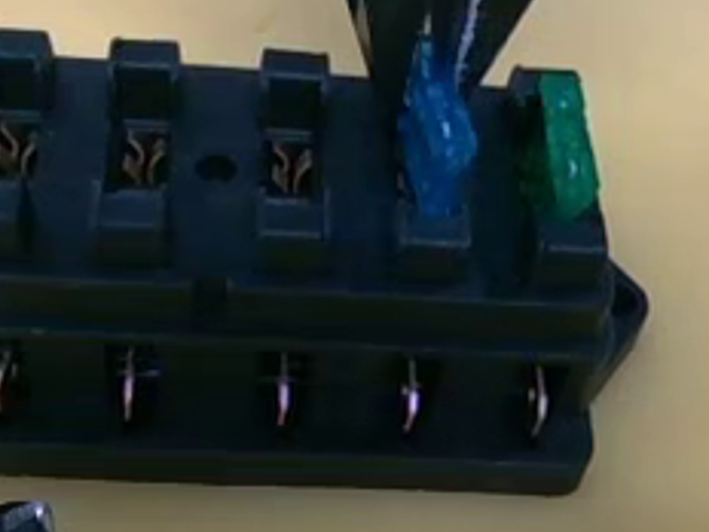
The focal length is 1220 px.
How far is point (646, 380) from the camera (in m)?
0.152
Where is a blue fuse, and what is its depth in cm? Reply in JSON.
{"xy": [435, 139], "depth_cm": 12.5}
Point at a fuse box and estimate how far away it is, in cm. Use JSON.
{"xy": [200, 298], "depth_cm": 12.7}
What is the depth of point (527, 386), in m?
0.136
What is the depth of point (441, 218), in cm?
12.4
